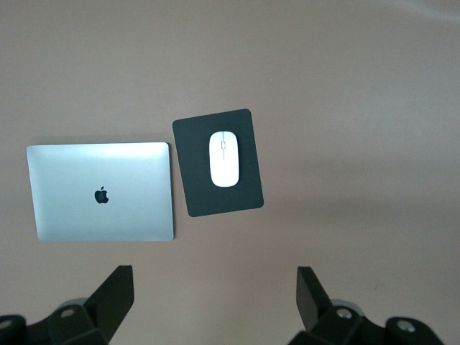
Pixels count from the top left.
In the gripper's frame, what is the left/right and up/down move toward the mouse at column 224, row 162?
left: 0.2 in and up: 2.1 in

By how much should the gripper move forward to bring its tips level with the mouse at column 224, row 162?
15.9 in

